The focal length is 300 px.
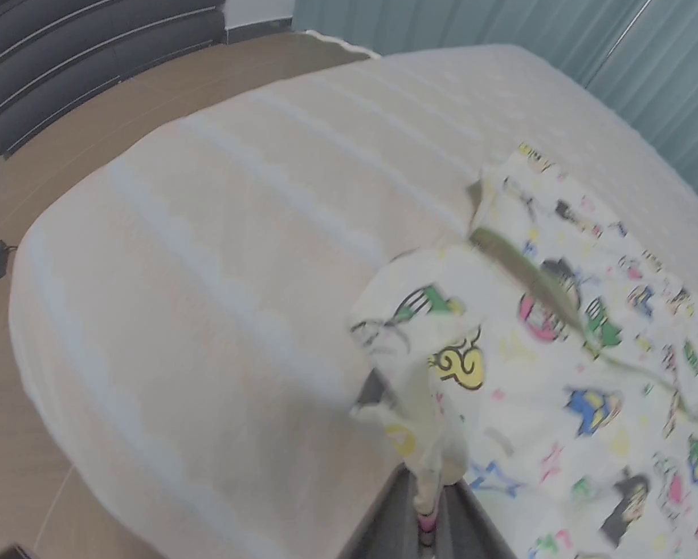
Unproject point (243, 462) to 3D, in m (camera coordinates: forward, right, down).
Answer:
(0.116, -0.050, 0.077)

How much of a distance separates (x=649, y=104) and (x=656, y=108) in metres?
0.037

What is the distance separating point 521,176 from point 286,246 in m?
0.250

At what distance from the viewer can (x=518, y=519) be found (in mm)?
93

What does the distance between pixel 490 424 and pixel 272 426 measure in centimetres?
10.6

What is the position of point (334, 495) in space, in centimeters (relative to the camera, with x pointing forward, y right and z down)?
(11.2, -1.1, 9.4)

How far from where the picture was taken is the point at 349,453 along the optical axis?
0.122 metres

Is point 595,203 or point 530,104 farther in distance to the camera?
point 530,104

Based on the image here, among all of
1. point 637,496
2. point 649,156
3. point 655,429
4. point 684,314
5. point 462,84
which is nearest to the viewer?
point 637,496

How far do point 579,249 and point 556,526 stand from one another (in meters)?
0.224

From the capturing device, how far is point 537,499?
10.0cm

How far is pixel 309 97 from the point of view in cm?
29.1

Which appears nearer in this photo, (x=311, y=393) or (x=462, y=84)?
(x=311, y=393)

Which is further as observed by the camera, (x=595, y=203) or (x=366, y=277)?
(x=595, y=203)

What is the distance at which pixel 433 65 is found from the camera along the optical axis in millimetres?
438

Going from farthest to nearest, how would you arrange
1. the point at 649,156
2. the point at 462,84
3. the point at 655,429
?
the point at 649,156, the point at 462,84, the point at 655,429

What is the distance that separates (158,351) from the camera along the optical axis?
0.452 ft

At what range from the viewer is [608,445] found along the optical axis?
0.123 metres

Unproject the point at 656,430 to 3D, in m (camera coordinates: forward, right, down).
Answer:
(0.126, 0.227, 0.113)

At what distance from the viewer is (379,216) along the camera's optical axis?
8.08 inches

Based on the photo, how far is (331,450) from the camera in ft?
0.402

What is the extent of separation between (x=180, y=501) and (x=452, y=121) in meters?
0.406

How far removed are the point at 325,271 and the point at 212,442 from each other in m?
0.105
